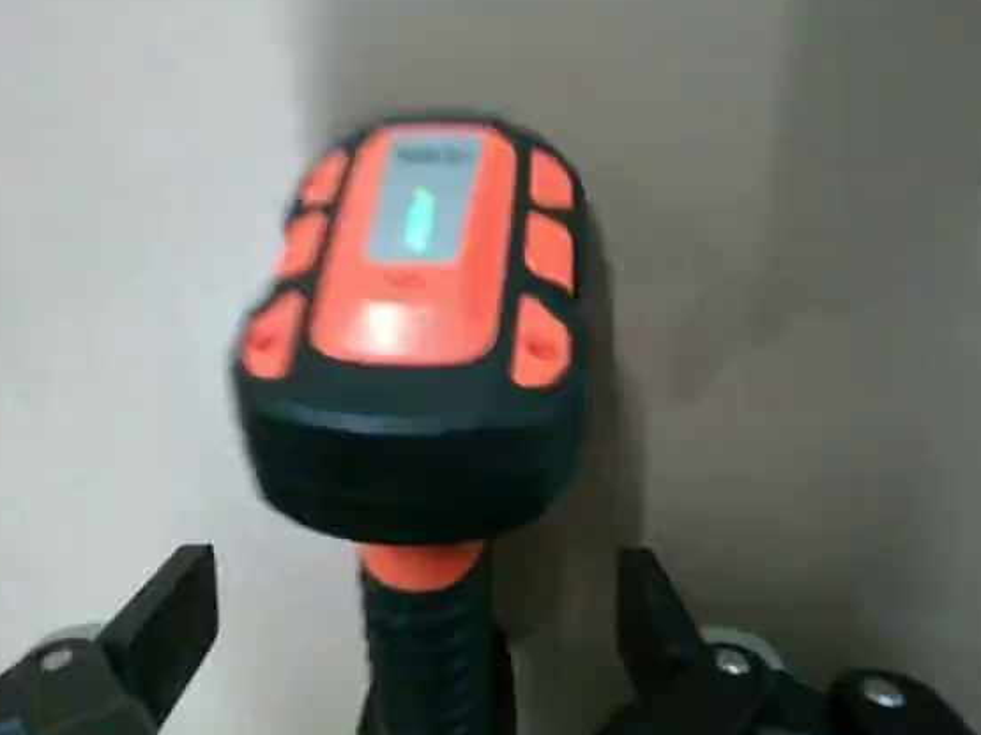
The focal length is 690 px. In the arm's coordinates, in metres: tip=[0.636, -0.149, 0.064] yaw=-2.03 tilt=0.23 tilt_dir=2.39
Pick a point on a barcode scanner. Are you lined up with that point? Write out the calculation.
Barcode scanner: pixel (410, 283)
Going straight down, the gripper lands at: (421, 558)
Error right in the picture ≈ 0.002 m
Error up in the picture ≈ 0.068 m
Picture right, in the arm's axes = (cos(yaw), sin(yaw)) = (cos(-2.03), sin(-2.03)) = (-0.443, -0.896)
Picture up, in the arm's axes = (-sin(yaw), cos(yaw)) = (0.896, -0.443)
Move = error right × picture right + error up × picture up = 0.002 × (-0.443, -0.896) + 0.068 × (0.896, -0.443) = (0.060, -0.032) m
New position = tip + move = (0.636, -0.149) + (0.060, -0.032) = (0.696, -0.181) m
Distance to move = √(0.060² + (-0.032)²) = 0.068 m
Lined up (within 0.02 m)? 0.068 ≥ 0.02, so no
